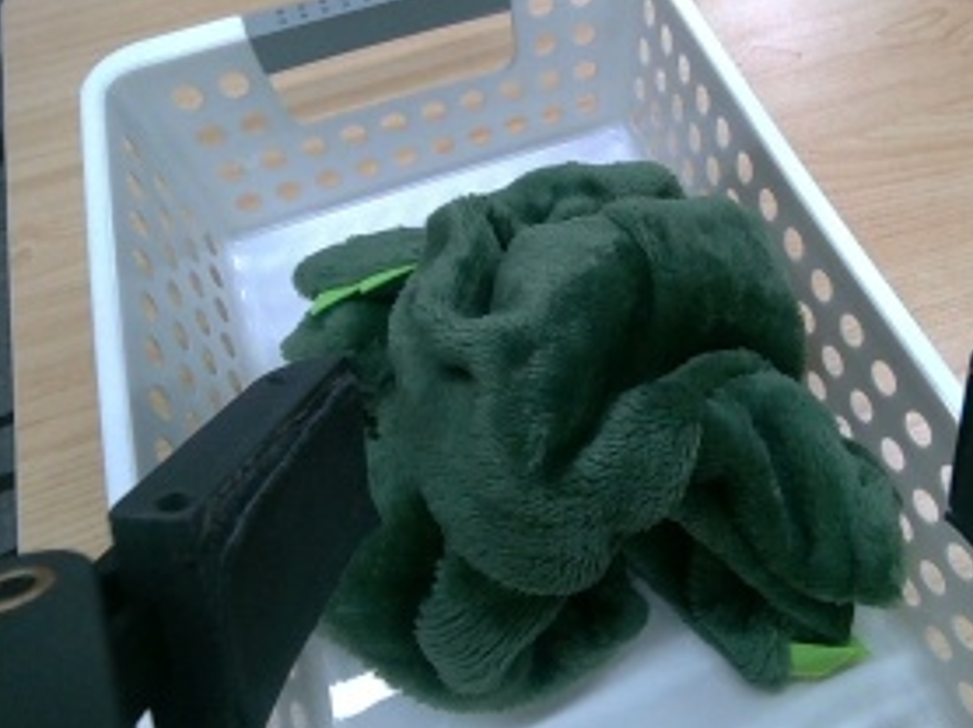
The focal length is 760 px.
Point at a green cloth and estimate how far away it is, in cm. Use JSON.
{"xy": [610, 446], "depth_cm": 13.8}
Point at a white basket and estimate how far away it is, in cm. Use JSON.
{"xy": [229, 187], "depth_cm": 25.5}
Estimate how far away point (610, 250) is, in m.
0.154
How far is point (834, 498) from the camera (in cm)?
16.2
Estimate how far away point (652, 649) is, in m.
0.205
